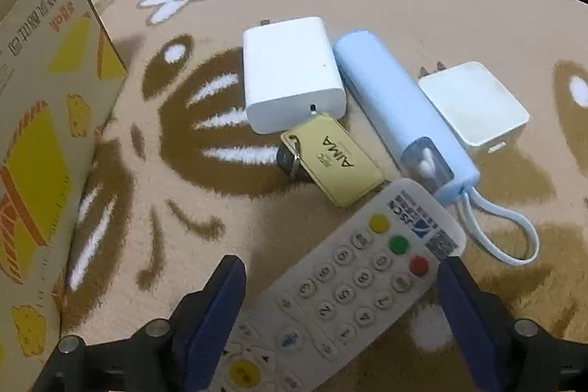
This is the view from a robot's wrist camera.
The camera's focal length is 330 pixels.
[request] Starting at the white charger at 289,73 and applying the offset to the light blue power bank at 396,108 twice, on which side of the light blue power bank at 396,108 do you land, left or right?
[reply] right
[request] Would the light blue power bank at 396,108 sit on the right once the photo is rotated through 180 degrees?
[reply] no
